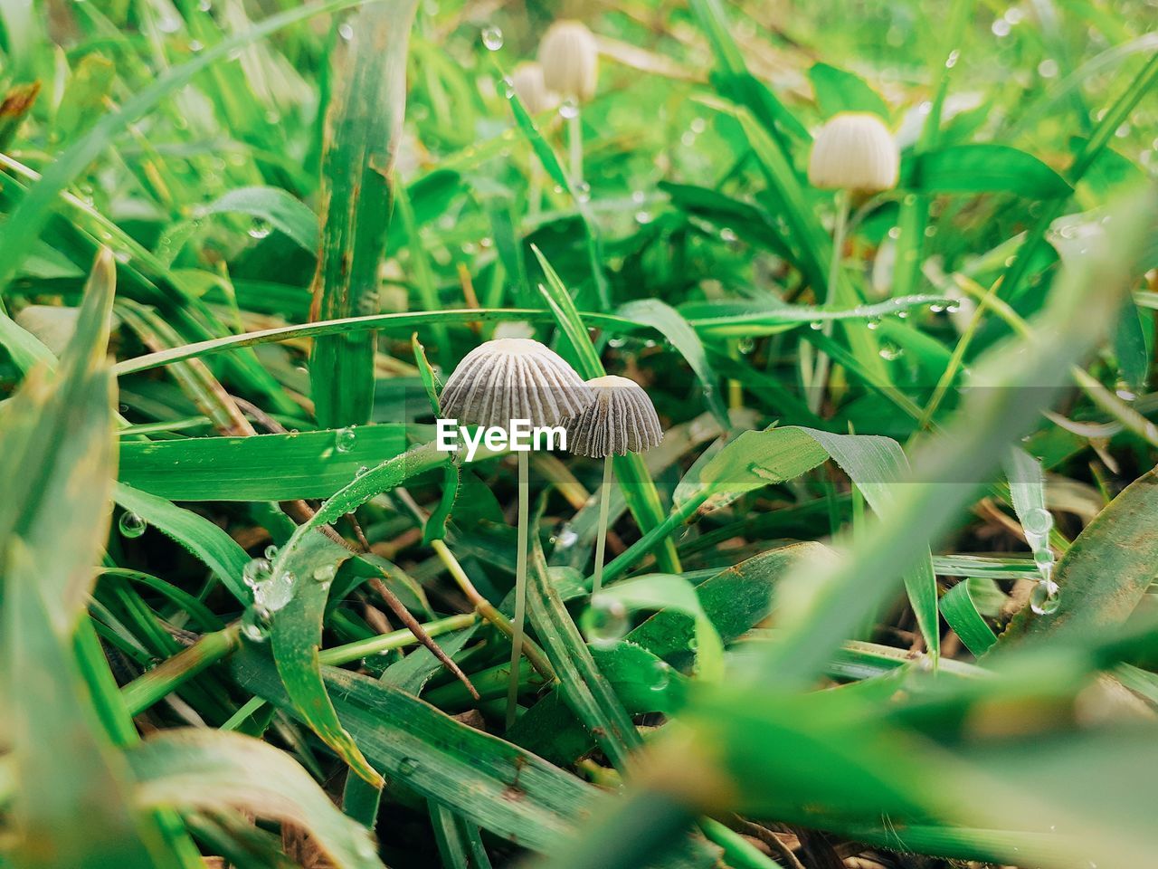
How far does the mushroom stem seen at <520, 587> lie from the point of view of this shot? Give it in centimeters. Reply in plain English.
Answer: Close to 10 cm.
How far does the small grey mushroom seen at <498, 405> lie from the point of view of this shot? Give it in centimeters. Reply in plain English.
Answer: Close to 10 cm.
How far does the blade of grass with dew seen at <590, 371> lie from the point of view of this shot? Give it in centimeters. Reply in plain English.
Answer: Close to 13 cm.
How far does the broad green leaf seen at <257, 463> lie from the point of view of this shot? Give it in centimeters. Reply in plain English.
Answer: Close to 11 cm.
How far does the spot at <377, 50> lie from the point of view of this shot? Give it in centimeters. Reply in plain English.
Answer: Close to 13 cm.
How far does the spot at <137, 463> lie from the point of view of this shot? Give it in centimeters. Reply in plain English.
Answer: Close to 11 cm.
Tell me which of the spot at <152, 213> and the spot at <362, 243> sits nearer to the lens. Reply in plain English.
Answer: Pretty sure it's the spot at <362, 243>.
Distance, the blade of grass with dew seen at <590, 371> to the small grey mushroom seen at <498, 405>? Give it in centimeters. Reply in plain English.
Answer: roughly 3 cm
